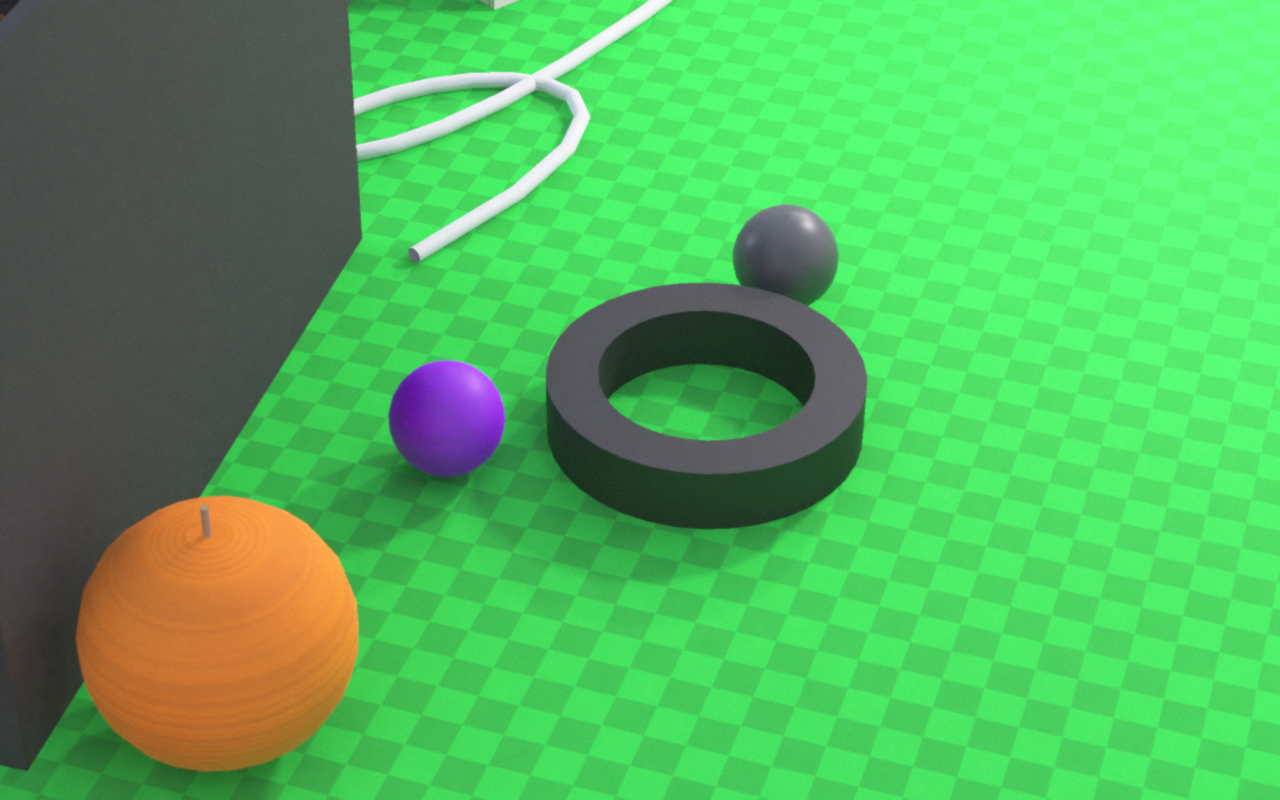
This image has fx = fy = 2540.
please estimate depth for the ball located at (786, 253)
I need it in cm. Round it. about 93 centimetres
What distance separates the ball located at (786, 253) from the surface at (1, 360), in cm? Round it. about 33 centimetres
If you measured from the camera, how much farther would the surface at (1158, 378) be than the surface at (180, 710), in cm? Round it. about 21 centimetres
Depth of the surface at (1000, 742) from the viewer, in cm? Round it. about 78 centimetres
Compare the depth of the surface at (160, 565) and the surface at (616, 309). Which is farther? the surface at (616, 309)
